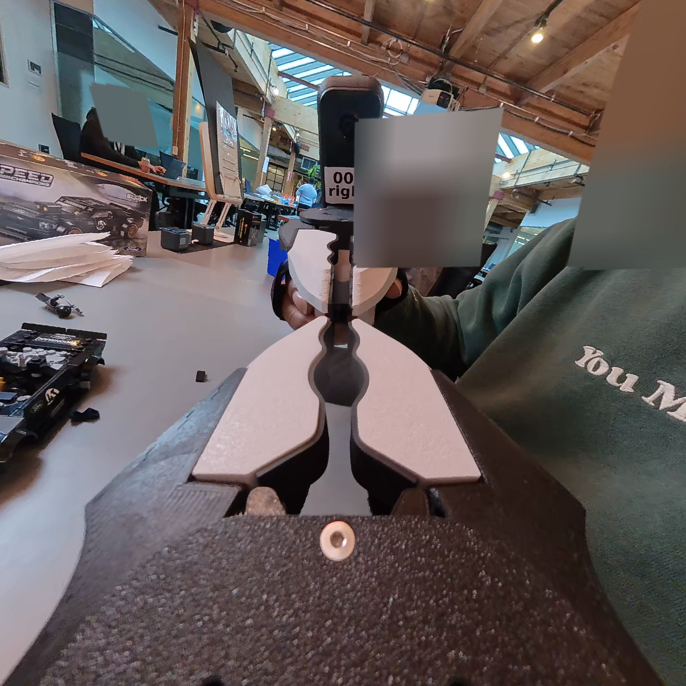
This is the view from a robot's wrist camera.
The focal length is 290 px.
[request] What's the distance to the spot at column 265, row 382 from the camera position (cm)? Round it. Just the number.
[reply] 9
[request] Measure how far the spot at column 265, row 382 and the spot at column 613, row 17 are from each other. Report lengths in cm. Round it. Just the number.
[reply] 499
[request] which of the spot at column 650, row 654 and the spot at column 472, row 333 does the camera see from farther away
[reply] spot at column 472, row 333
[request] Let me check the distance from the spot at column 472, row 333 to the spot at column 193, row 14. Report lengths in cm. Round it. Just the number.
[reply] 611
